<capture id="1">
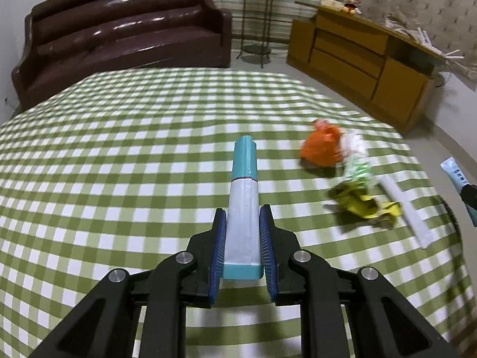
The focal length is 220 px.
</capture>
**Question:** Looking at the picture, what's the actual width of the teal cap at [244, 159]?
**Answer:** The real-world width of the teal cap at [244, 159] is close to 1.4 centimetres.

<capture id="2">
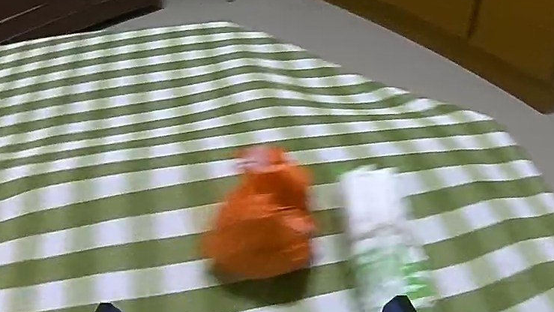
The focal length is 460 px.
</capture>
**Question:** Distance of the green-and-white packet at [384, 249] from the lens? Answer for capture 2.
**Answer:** The camera depth at the green-and-white packet at [384, 249] is 17.0 centimetres.

